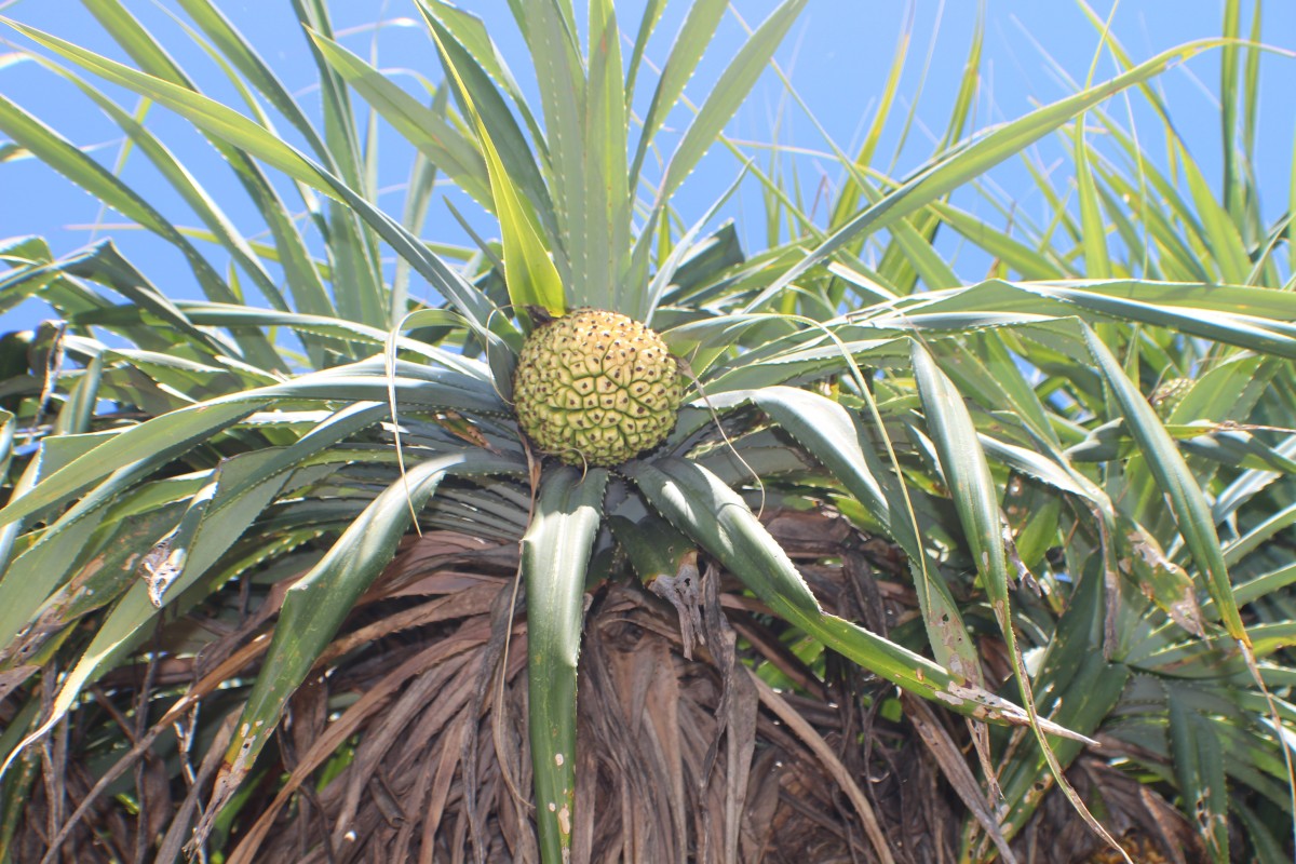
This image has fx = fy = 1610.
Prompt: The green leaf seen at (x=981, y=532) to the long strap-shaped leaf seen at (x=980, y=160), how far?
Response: 0.54 metres

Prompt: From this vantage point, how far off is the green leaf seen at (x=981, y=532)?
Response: 1.39 metres

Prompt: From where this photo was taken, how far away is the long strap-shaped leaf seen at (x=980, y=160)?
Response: 1.76 metres

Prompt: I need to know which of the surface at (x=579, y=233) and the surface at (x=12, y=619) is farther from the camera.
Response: The surface at (x=579, y=233)

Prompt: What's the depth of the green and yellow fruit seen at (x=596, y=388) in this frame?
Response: 1.65 metres

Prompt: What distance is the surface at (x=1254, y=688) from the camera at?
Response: 1.93 metres

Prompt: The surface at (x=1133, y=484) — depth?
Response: 1.97 metres

